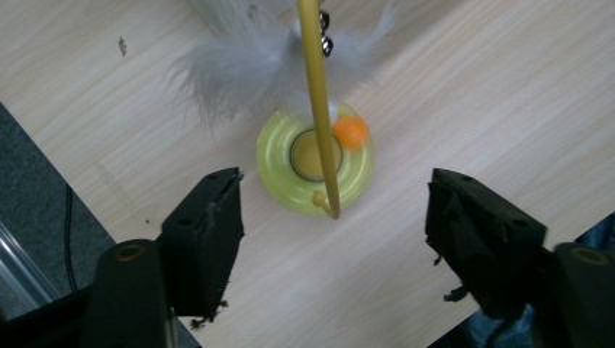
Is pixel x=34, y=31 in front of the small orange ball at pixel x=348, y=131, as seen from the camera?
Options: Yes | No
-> No
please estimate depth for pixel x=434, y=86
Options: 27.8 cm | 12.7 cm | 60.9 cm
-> 27.8 cm
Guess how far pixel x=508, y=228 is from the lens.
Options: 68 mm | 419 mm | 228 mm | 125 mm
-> 68 mm
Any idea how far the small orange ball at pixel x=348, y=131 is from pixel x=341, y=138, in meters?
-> 0.007 m.
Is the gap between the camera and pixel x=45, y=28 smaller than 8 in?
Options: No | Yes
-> No
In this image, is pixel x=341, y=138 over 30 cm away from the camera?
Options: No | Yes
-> No
